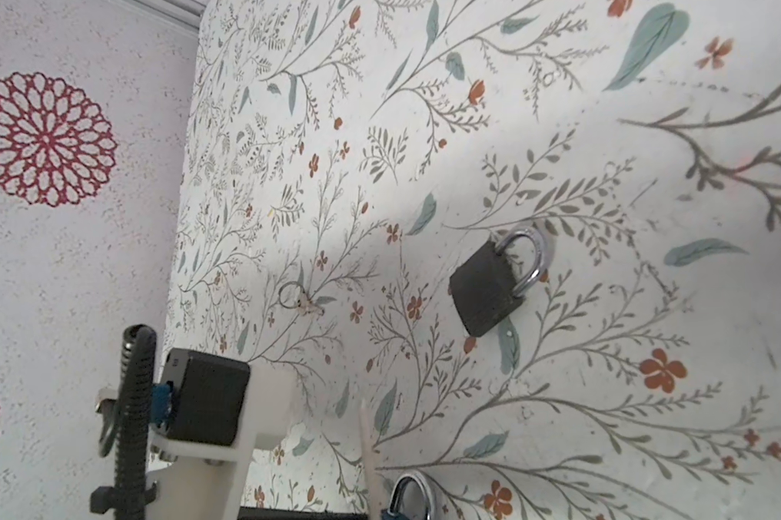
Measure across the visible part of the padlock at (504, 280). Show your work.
Real span ≈ 3.0 cm
Edge pixels: (476, 252), (522, 299)
Apparent span = √((522 − 476)² + (299 − 252)²) = 66 px
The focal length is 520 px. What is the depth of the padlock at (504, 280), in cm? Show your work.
Distance = focal length × real span / apparent span = 520 × 3.0 / 66 = 23.6 cm
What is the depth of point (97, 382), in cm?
72.1
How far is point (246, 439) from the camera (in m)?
0.196
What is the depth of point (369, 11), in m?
0.367
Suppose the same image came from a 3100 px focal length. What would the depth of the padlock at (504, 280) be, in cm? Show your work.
Distance = focal length × real span / apparent span = 3100 × 3.0 / 66 = 140.9 cm
